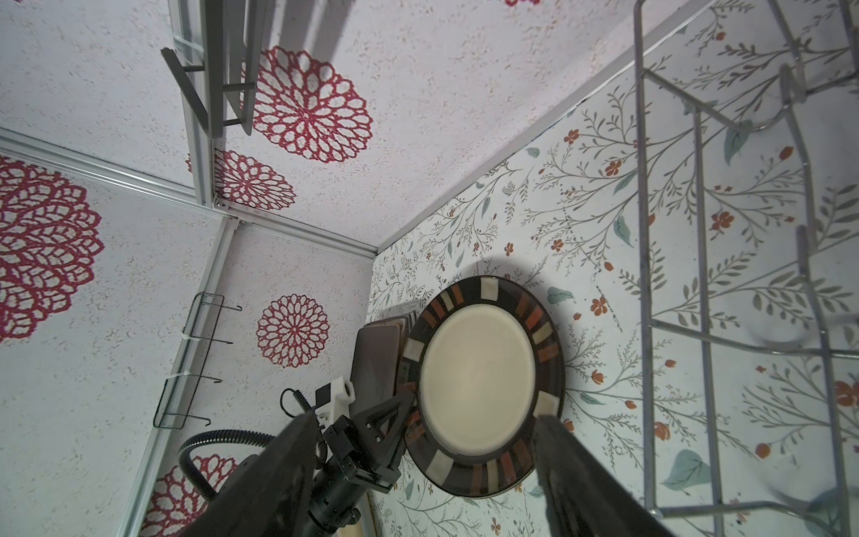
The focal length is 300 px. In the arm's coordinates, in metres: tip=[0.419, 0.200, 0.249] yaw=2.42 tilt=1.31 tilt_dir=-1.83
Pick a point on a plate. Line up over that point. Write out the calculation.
Plate: at (481, 364)
Spot straight below the gripper: (720, 449)
Offset right in the image: about -0.195 m
Offset up in the image: about 0.095 m
Image right, in the arm's axes = (cos(yaw), sin(yaw)) = (cos(2.42), sin(2.42)) = (-0.751, 0.661)
Image up, in the arm's axes = (-sin(yaw), cos(yaw)) = (-0.661, -0.751)
Move = offset right * image right + offset up * image up = -0.195 * (-0.751, 0.661) + 0.095 * (-0.661, -0.751) = (0.084, -0.200) m
Target = tip + move = (0.419, 0.200) + (0.084, -0.200) = (0.503, 0.000) m
Length of the move = sqrt(0.084^2 + (-0.200)^2) = 0.217 m
Lined up to begin with (within 0.02 m)? 0.217 >= 0.02, so no
